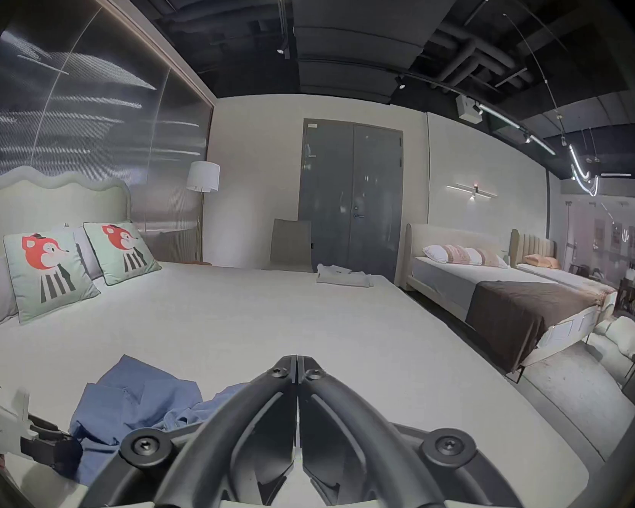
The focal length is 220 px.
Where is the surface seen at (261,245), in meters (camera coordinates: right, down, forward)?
(-0.763, -0.120, 2.869)

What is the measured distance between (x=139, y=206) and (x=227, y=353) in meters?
1.864

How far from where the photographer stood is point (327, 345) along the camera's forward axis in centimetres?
53.7

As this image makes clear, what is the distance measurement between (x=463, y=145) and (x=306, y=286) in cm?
364.2

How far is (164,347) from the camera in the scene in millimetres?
410

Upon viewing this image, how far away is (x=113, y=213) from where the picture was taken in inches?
43.52

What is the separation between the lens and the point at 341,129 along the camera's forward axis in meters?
2.752

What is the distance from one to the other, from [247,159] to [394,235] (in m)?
2.329

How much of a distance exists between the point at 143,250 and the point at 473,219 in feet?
13.559

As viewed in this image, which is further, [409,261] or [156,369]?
[409,261]

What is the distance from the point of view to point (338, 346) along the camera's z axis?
53.4cm

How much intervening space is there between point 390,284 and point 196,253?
2.513m

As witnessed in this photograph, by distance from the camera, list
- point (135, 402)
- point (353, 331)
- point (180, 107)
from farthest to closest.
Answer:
point (180, 107) → point (353, 331) → point (135, 402)

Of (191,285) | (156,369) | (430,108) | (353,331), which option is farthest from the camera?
(430,108)

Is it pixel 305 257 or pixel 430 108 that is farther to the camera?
pixel 430 108

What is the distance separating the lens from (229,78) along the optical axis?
8.330ft

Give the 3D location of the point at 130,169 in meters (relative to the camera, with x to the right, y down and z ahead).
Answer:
(-1.574, -0.752, 1.293)

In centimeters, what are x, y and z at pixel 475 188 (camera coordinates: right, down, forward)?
(262.1, -109.9, 289.7)

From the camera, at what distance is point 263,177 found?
9.096ft

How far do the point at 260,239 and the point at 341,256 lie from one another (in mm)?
1144

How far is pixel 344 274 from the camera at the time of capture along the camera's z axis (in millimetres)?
1198

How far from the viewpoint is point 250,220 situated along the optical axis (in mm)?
2818

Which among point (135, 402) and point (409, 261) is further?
point (409, 261)
